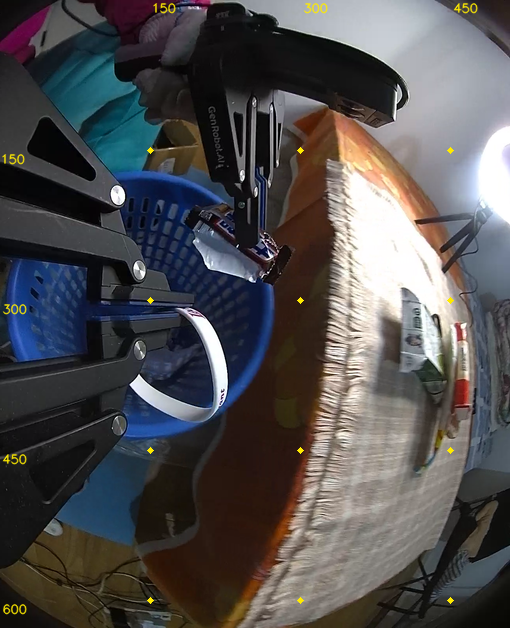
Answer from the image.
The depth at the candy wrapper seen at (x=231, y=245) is 17 cm.
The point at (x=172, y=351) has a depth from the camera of 35 cm.
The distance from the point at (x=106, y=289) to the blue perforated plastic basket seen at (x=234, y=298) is 21 cm.
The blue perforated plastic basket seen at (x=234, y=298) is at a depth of 28 cm.
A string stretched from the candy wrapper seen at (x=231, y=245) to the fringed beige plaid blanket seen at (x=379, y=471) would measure 25 cm.
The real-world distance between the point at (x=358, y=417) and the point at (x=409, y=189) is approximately 68 cm.
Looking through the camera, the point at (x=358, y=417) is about 18 cm away.
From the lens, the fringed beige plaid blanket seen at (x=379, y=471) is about 17 cm away.
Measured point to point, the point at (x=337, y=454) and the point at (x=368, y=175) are 45 cm apart.
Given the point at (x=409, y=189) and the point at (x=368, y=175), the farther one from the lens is the point at (x=409, y=189).
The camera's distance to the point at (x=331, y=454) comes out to 16 cm.
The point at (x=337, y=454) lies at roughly 16 cm from the camera.
